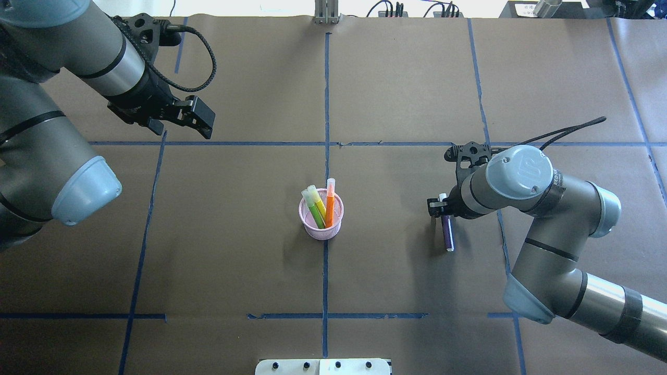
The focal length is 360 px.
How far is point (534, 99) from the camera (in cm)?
94.4
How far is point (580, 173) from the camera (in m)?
0.88
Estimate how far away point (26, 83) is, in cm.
37.7
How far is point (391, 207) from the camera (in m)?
0.84
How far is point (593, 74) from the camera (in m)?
0.98
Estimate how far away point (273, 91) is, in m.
0.95
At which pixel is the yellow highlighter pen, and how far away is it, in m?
(316, 196), 0.750 m
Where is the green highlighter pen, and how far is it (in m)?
(306, 195), 0.736 m
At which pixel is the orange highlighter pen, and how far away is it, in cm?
(330, 193), 74.1 cm
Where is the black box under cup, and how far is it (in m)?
(567, 9), 1.106 m
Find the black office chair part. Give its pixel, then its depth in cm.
(621, 8), 117.0 cm
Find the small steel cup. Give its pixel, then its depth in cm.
(543, 8), 107.8 cm
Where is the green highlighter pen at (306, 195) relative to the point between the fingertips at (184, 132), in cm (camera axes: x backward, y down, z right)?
-9.7, 11.4, 20.6
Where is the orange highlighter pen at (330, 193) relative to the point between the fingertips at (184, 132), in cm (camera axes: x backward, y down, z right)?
-10.2, 11.0, 25.3
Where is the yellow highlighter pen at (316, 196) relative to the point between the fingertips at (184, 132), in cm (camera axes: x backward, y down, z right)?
-11.1, 11.6, 22.5
